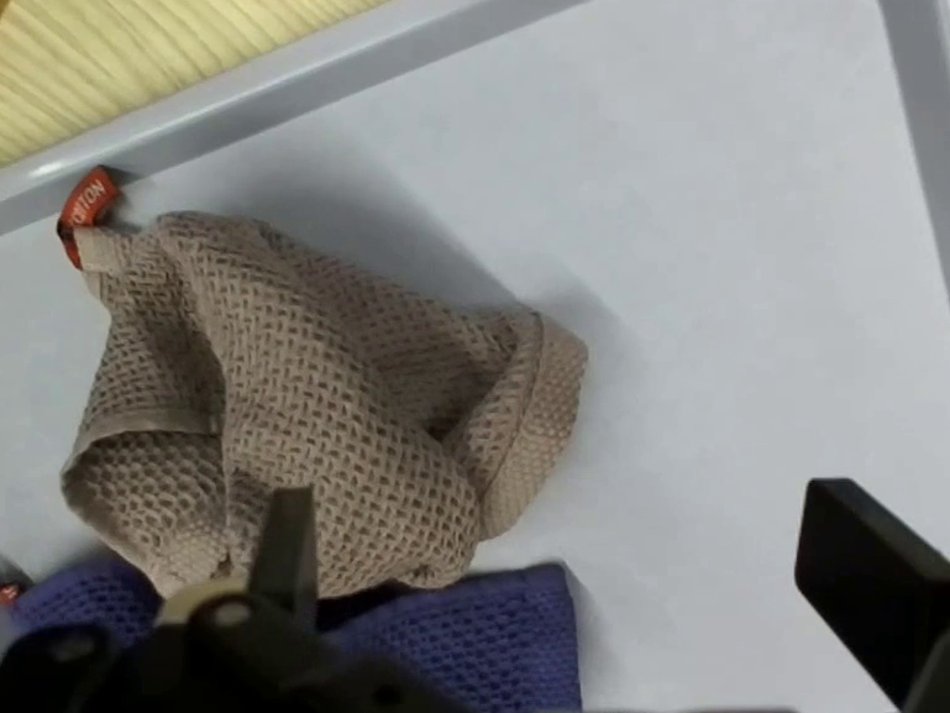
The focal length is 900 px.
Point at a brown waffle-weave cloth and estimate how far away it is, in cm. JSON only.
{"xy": [289, 376], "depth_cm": 25.8}
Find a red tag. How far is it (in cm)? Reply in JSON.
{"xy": [87, 206], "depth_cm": 32.3}
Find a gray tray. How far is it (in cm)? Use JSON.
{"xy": [608, 151], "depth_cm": 29.3}
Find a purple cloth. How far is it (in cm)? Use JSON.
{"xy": [482, 635], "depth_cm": 33.1}
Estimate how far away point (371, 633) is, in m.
0.32
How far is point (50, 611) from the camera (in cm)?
36.0
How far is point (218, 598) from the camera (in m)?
0.12
